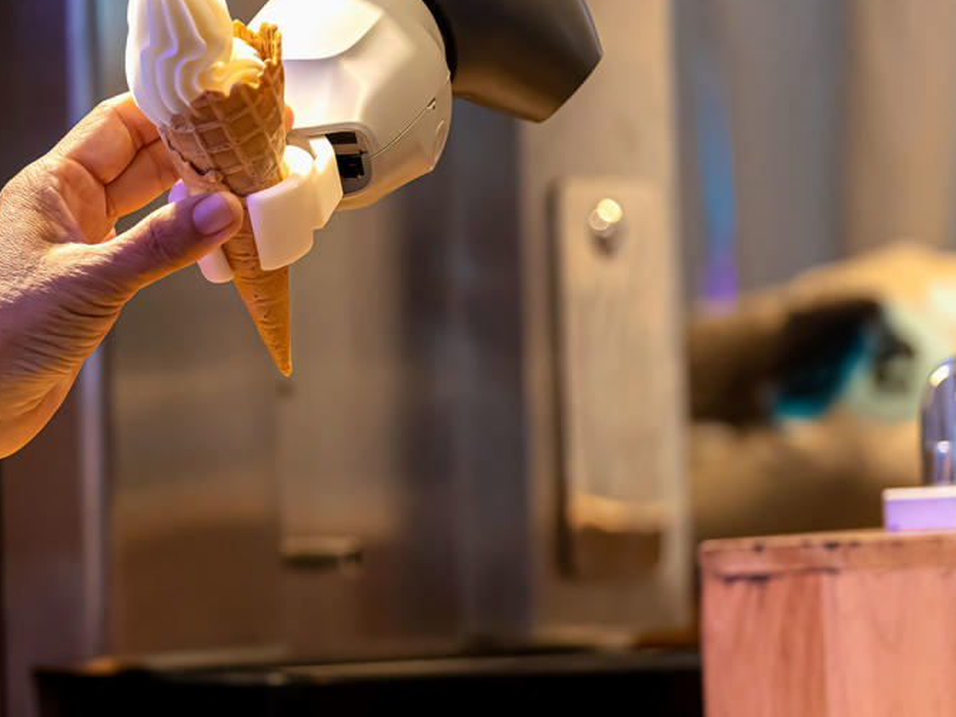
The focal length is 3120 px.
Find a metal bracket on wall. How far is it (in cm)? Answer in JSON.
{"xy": [611, 377], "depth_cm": 227.8}
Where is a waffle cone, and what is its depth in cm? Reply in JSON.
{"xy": [243, 167], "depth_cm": 133.5}
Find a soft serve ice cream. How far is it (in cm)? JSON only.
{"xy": [216, 114], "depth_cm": 132.0}
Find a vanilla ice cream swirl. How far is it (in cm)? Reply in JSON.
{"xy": [180, 40], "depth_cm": 132.8}
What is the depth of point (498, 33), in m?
1.428
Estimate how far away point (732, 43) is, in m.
2.435
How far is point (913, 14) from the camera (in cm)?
245.3
